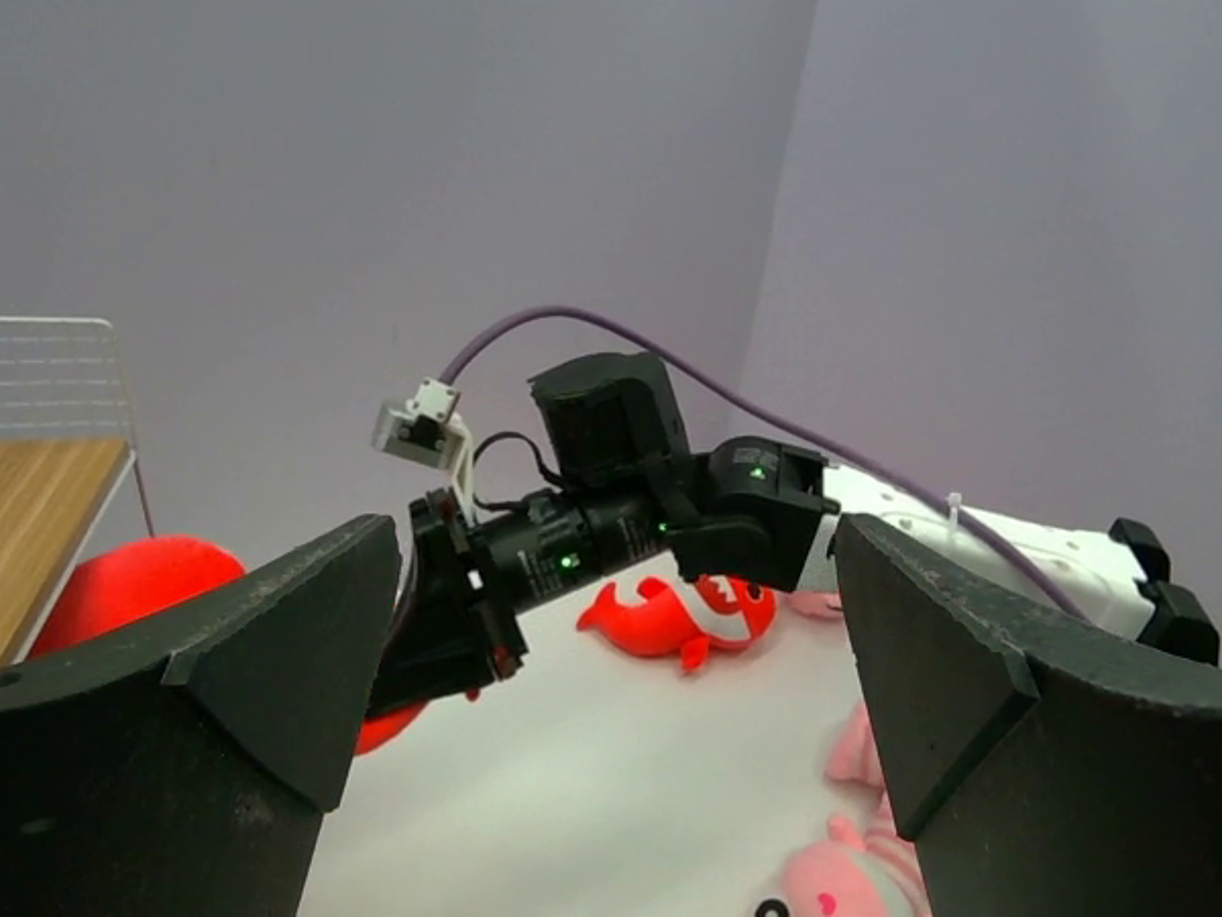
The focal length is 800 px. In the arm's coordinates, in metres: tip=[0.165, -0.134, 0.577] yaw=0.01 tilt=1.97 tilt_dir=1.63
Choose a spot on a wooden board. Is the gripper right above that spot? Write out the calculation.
Wooden board: pixel (51, 488)
Spot straight below the gripper: below the image
Error right in the image ~ -0.269 m
Error up in the image ~ 0.207 m
Image right, in the arm's axes = (cos(yaw), sin(yaw)) = (cos(0.01), sin(0.01)) = (1.000, 0.010)
Image up, in the arm's axes = (-sin(yaw), cos(yaw)) = (-0.010, 1.000)
Move = error right * image right + error up * image up = -0.269 * (1.000, 0.010) + 0.207 * (-0.010, 1.000) = (-0.271, 0.204) m
Target = tip + move = (0.165, -0.134) + (-0.271, 0.204) = (-0.106, 0.070) m
Length of the move = sqrt((-0.271)**2 + 0.204**2) = 0.339 m
Lined up (within 0.02 m)? 0.339 >= 0.02, so no
